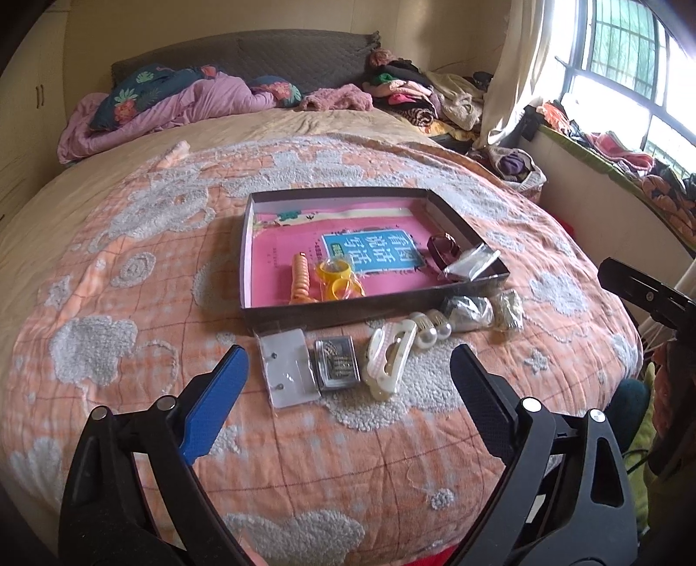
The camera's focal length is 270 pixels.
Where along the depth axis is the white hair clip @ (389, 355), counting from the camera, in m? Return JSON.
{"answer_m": 0.220}

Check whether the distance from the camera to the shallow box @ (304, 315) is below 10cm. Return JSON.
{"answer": false}

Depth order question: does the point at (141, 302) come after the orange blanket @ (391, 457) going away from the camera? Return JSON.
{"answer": true}

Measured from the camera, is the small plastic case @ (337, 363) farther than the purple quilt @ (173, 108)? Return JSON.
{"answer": false}

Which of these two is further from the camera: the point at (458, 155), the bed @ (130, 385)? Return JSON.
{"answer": "point at (458, 155)"}

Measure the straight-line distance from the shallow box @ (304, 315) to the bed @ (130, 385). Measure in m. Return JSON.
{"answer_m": 0.187}

